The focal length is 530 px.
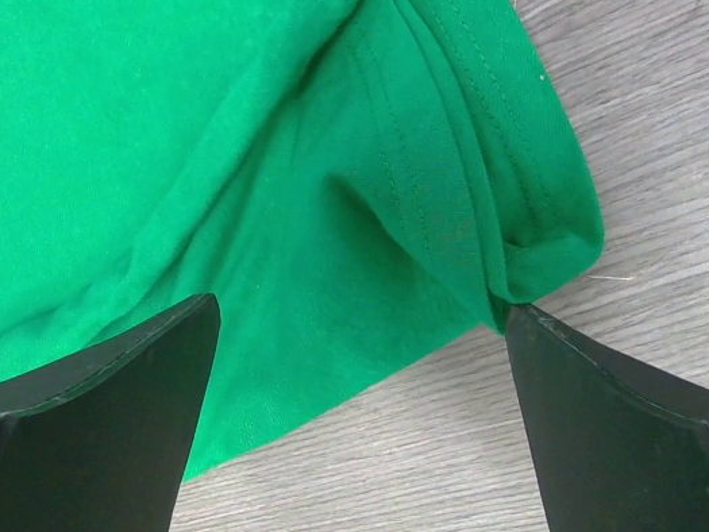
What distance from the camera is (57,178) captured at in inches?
9.23

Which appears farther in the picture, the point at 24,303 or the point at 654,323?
the point at 24,303

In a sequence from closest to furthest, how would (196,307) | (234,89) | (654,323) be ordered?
(196,307) → (654,323) → (234,89)

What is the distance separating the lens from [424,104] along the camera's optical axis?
15.1 centimetres

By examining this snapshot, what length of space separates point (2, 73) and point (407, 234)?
20.9cm

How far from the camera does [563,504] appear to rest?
0.347 ft

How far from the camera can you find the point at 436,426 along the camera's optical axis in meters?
0.19

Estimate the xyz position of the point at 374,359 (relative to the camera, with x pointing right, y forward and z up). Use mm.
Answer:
(7, 186, -33)

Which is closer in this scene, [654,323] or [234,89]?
[654,323]

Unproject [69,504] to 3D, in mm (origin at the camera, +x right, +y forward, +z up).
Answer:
(-42, 79, -35)

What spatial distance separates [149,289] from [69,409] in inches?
5.25

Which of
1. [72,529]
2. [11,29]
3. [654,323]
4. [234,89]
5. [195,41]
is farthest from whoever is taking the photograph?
[11,29]

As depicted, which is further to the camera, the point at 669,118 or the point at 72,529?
the point at 669,118

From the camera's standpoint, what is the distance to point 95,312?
0.717ft

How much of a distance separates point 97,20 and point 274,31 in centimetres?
9.6

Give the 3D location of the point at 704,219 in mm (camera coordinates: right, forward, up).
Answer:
(101, 148, 13)

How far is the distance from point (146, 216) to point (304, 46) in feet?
0.33

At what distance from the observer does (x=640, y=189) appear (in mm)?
153

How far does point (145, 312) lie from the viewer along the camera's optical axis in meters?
0.21

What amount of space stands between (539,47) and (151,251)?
15.0 centimetres

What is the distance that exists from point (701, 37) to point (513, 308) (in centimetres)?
9.3

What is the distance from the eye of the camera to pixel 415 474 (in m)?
0.19

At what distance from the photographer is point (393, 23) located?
15.9 centimetres
